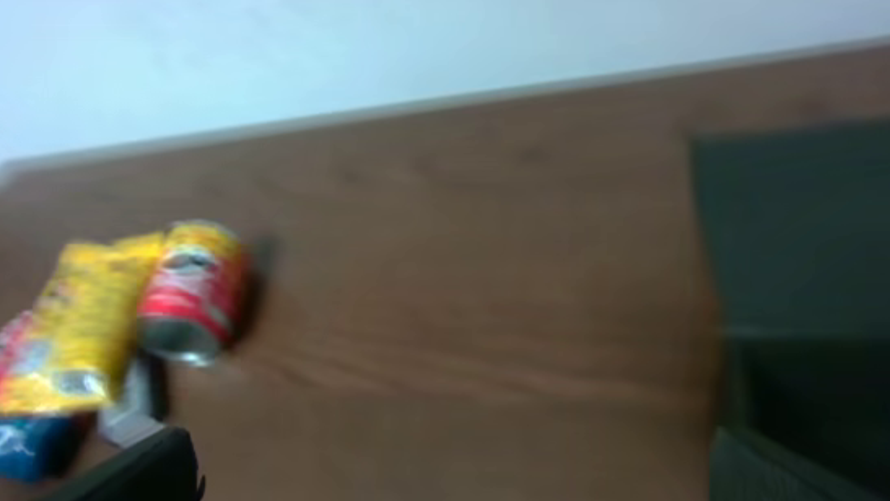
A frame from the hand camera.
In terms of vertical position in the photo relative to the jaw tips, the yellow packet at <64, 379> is further up.
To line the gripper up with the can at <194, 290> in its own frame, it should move 201 mm to the left and 115 mm down.
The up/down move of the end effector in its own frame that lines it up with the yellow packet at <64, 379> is 173 mm down.
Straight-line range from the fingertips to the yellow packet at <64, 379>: 433 mm.
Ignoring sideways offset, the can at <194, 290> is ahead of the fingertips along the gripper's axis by 304 mm.
